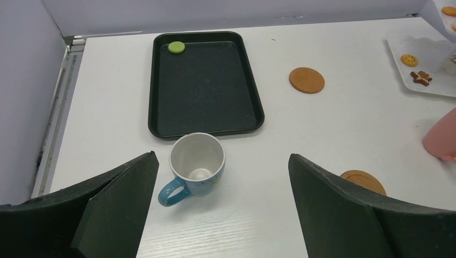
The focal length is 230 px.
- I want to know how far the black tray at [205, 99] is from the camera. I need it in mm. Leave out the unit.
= 540
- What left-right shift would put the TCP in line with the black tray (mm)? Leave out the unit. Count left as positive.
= 59
